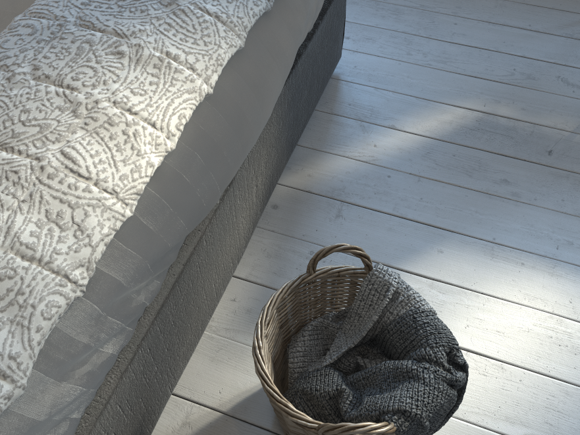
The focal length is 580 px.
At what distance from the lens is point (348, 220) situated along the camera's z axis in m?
1.51

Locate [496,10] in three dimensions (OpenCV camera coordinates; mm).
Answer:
(732, -732, 2092)

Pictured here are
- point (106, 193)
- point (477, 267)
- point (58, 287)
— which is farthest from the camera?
point (477, 267)

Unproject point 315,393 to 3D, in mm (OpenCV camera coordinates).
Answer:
(45, 308, 1014)

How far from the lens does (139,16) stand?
40.4 inches

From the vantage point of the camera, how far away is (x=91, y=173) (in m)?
0.83

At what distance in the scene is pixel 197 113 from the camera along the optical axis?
39.5 inches

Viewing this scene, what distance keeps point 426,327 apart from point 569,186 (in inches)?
33.1

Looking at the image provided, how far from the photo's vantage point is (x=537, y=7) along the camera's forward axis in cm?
210

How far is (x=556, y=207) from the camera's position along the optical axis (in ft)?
5.04

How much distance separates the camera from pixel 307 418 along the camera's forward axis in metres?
0.90

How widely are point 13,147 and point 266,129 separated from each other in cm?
61

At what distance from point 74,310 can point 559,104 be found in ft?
5.14

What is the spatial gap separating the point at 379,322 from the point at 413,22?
135 centimetres

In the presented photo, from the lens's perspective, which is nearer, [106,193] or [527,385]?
[106,193]

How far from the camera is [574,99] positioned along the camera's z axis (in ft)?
5.90

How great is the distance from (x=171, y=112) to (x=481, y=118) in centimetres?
112

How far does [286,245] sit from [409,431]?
2.12 feet

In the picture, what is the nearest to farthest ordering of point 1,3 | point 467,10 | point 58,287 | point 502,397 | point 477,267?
point 58,287 → point 1,3 → point 502,397 → point 477,267 → point 467,10

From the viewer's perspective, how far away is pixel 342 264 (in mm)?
1425

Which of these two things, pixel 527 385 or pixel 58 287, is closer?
pixel 58 287

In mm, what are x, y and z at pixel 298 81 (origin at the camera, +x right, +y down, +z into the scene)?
(21, -339, 1464)
